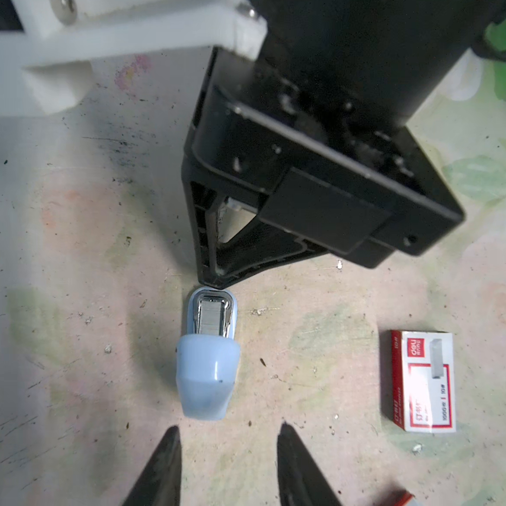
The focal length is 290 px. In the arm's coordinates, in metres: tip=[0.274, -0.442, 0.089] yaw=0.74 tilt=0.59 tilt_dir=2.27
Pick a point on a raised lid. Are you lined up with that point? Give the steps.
Raised lid: pixel (208, 382)
Where the gripper would land: (223, 407)
Error right in the picture: about -0.007 m
Error up in the picture: about 0.010 m
Picture right, in the arm's axes = (cos(yaw), sin(yaw)) = (cos(0.74), sin(0.74)) = (0.738, 0.674)
Picture up, in the arm's axes = (-sin(yaw), cos(yaw)) = (-0.674, 0.738)
Move = error right * picture right + error up * picture up = -0.007 * (0.738, 0.674) + 0.010 * (-0.674, 0.738) = (-0.012, 0.003) m
Target = tip + move = (0.274, -0.442) + (-0.012, 0.003) = (0.262, -0.439) m
Length of the move = sqrt((-0.012)^2 + 0.003^2) = 0.012 m
Lined up (within 0.02 m)? 0.012 < 0.02, so yes
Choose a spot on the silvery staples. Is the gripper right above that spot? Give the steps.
Silvery staples: pixel (214, 317)
Where the gripper would land: (223, 407)
Error right in the picture: about -0.005 m
Error up in the picture: about 0.034 m
Picture right, in the arm's axes = (cos(yaw), sin(yaw)) = (cos(0.74), sin(0.74)) = (0.738, 0.674)
Picture up, in the arm's axes = (-sin(yaw), cos(yaw)) = (-0.674, 0.738)
Move = error right * picture right + error up * picture up = -0.005 * (0.738, 0.674) + 0.034 * (-0.674, 0.738) = (-0.027, 0.022) m
Target = tip + move = (0.274, -0.442) + (-0.027, 0.022) = (0.247, -0.420) m
Length of the move = sqrt((-0.027)^2 + 0.022^2) = 0.035 m
Lined up (within 0.02 m)? 0.035 >= 0.02, so no
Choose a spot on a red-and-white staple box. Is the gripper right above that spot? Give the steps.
Red-and-white staple box: pixel (424, 382)
Where the gripper would land: (223, 407)
Error right in the picture: about 0.113 m
Error up in the picture: about 0.001 m
Picture right, in the arm's axes = (cos(yaw), sin(yaw)) = (cos(0.74), sin(0.74)) = (0.738, 0.674)
Picture up, in the arm's axes = (-sin(yaw), cos(yaw)) = (-0.674, 0.738)
Move = error right * picture right + error up * picture up = 0.113 * (0.738, 0.674) + 0.001 * (-0.674, 0.738) = (0.083, 0.077) m
Target = tip + move = (0.274, -0.442) + (0.083, 0.077) = (0.357, -0.365) m
Length of the move = sqrt(0.083^2 + 0.077^2) = 0.113 m
Lined up (within 0.02 m)? 0.113 >= 0.02, so no
